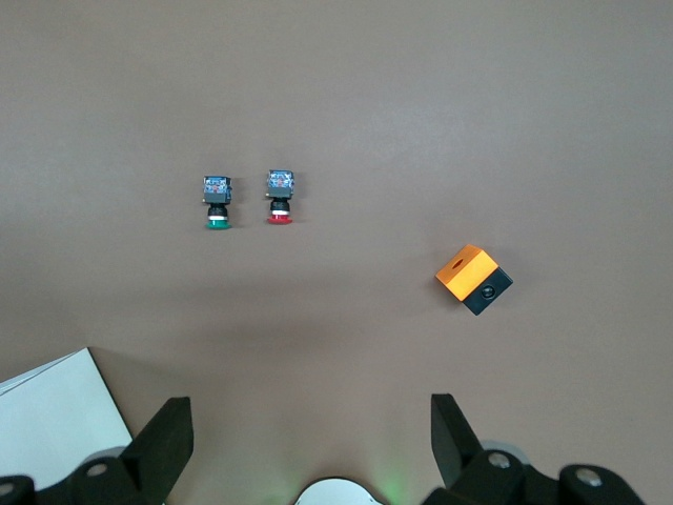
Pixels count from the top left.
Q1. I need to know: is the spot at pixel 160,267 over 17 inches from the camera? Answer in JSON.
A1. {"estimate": true}

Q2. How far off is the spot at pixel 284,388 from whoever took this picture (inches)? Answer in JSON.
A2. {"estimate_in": 26.8}

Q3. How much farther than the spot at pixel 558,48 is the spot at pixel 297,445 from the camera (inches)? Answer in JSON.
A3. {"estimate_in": 4.3}

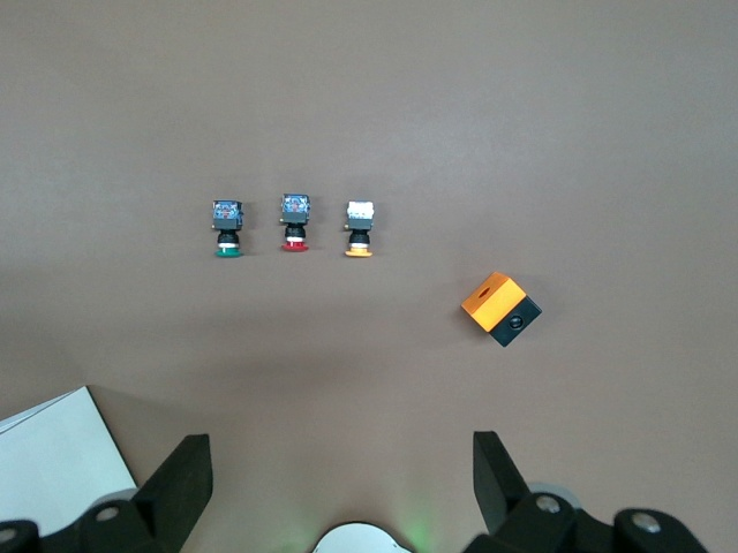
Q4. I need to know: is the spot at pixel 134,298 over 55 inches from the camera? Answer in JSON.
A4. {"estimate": false}

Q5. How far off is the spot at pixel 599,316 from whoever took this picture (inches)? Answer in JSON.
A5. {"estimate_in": 26.3}

